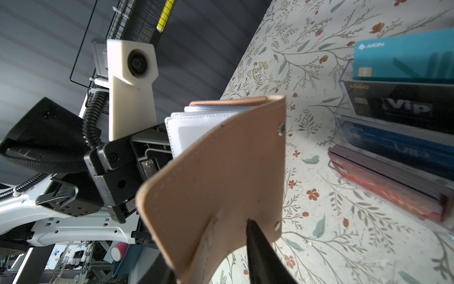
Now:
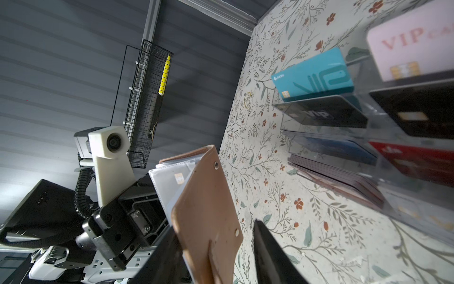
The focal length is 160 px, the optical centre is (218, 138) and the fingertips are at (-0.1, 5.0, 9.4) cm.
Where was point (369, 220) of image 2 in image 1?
[406, 229]
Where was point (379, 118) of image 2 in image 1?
out of view
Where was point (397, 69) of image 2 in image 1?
out of view
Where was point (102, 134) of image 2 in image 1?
[123, 46]
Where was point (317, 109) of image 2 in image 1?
[417, 100]
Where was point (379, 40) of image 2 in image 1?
out of view
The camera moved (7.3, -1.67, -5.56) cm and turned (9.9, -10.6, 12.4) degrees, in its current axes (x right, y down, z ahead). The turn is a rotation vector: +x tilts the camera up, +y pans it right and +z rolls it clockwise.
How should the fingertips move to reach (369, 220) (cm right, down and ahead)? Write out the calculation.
Match in image 1: (406, 229)
Lens distortion: small
Without the rotation = (406, 229) rotated by (-9.9, 10.6, -12.4) degrees = (562, 241)
Parallax in x = 562 - 369 = 193 px
Pixels from centre = 562 - 218 = 344 px
Depth = (focal length * move right - pixels from centre * move ahead) / parallax = (160 * 7.3 - 344 * (-5.56)) / 193 = (1168 - (-1912.64)) / 193 = 3080.64 / 193 = 16.0 cm
Right of the camera: about 15.2 cm
Down from the camera: about 7.8 cm
Offset = (right, down, depth) - fingertips = (15.2, 7.8, 16.0) - (-0.1, 5.0, 9.4) = (15.3, 2.8, 6.6) cm
Would the fingertips close on that exact spot? no
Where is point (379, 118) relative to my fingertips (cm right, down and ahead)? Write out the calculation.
Match in image 1: out of view, so can't triangulate
Depth by eye: about 11.7 cm
Right of the camera = (x - centre x) * depth / focal length = (379 - 218) * 11.7 / 160 = 11.8 cm
Down from the camera = (y - centre y) * depth / focal length = (118 - 138) * 11.7 / 160 = -1.5 cm
Offset = (right, down, depth) - fingertips = (11.8, -1.5, 11.7) - (-0.1, 5.0, 9.4) = (11.9, -6.5, 2.3) cm
Would the fingertips close on that exact spot? no
